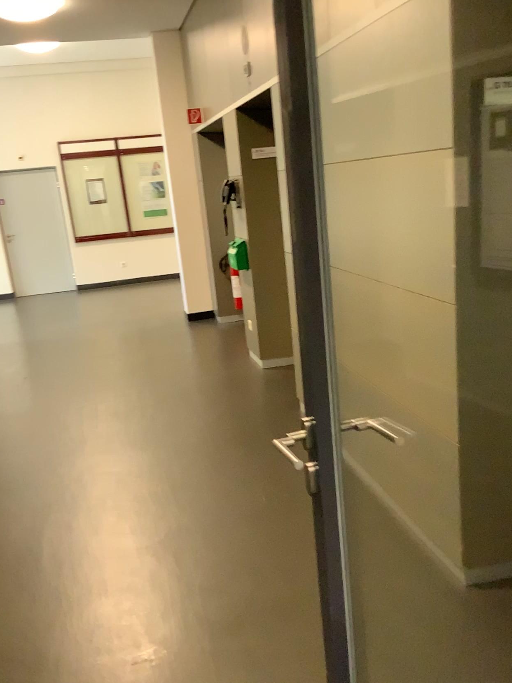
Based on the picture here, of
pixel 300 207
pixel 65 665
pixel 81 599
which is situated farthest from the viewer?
pixel 81 599

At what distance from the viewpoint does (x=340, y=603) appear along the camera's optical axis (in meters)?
1.44

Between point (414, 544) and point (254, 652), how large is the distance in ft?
2.86

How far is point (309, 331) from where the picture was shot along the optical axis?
4.21 feet

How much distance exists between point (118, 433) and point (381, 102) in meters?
2.81

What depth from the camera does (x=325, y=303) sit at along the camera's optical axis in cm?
127

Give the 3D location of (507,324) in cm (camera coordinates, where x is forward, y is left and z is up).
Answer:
(227, -87, 6)

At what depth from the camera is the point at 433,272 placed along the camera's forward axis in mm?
2437

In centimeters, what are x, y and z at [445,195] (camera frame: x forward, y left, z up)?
(217, -63, 49)

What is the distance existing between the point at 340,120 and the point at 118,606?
7.22ft

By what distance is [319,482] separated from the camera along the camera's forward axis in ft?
4.45

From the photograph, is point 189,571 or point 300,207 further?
point 189,571

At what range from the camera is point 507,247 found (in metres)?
2.20

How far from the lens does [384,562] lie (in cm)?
267

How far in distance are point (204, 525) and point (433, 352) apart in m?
1.37

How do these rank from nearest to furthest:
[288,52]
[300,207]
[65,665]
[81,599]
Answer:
[288,52], [300,207], [65,665], [81,599]

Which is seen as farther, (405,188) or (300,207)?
(405,188)

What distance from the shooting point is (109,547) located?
298 cm

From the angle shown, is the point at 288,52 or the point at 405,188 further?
the point at 405,188

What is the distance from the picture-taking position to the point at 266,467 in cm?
368

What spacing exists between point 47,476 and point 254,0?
10.5ft

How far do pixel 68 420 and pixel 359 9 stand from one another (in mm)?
3340

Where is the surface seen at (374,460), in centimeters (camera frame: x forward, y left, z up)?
(319, -58, -58)
